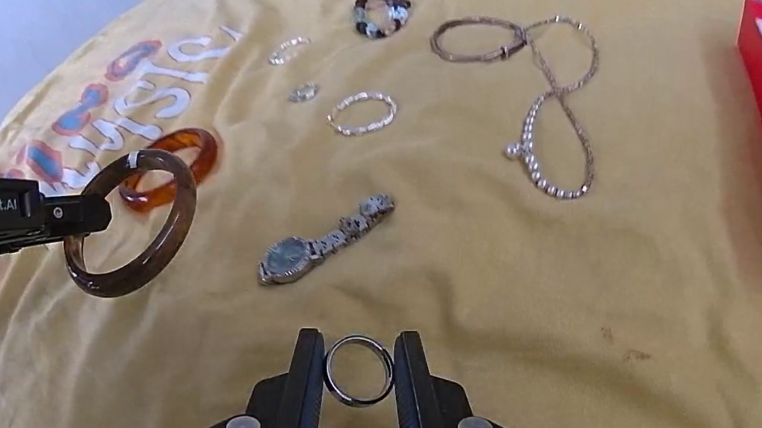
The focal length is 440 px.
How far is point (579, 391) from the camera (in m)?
0.13
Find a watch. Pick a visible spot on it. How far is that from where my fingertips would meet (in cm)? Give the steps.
Where the fingertips would meet: at (361, 352), depth ≈ 12.9 cm
Watch: at (319, 243), depth ≈ 20.3 cm
Ahead = object depth - fingertip depth = 20.3 - 12.9 = 7.4 cm
Right of the fingertips ≈ -1.9 cm
Down from the fingertips ≈ -3.1 cm
Distance = √(ahead² + right² + down²) = √(7.4² + (-1.9)² + (-3.1)²) = 8.2 cm
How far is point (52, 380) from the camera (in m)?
0.19
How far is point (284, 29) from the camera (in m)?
0.38
